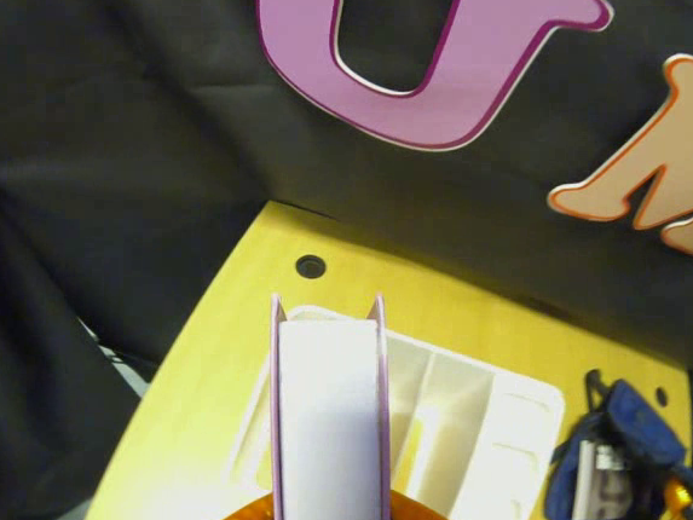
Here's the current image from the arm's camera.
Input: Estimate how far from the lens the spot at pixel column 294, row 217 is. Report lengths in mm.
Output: 768
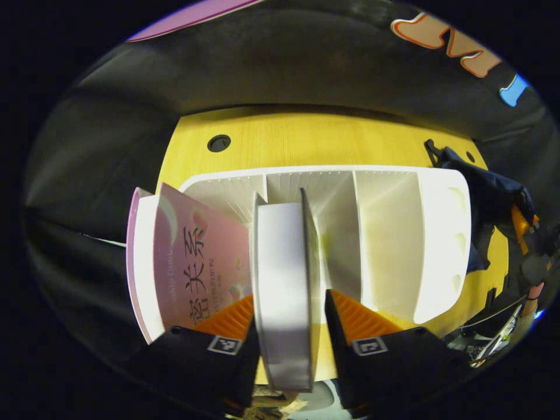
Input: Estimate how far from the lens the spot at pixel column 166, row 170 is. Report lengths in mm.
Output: 345
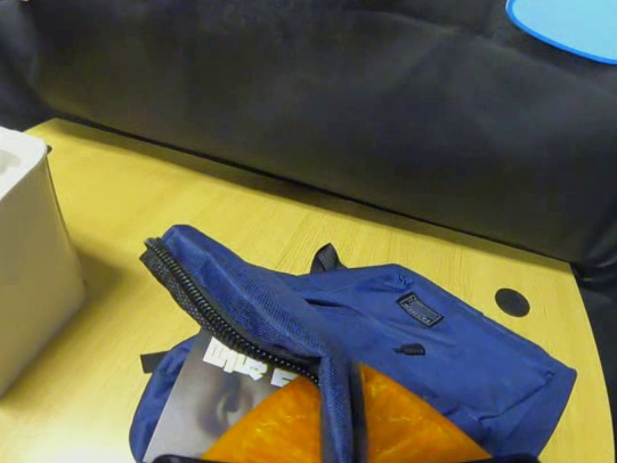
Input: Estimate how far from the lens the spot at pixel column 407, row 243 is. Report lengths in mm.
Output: 495
